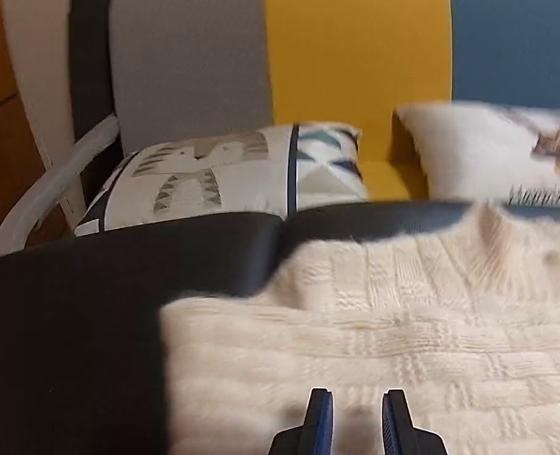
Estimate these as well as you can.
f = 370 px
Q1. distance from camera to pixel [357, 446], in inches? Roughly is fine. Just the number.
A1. 5

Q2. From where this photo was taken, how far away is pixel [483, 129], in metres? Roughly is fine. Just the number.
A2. 0.60

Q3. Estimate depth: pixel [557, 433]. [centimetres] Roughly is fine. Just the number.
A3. 11

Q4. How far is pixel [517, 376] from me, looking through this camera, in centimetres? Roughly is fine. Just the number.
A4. 14

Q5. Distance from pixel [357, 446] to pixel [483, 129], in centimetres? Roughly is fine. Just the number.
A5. 64

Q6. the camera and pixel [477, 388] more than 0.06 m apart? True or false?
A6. True.

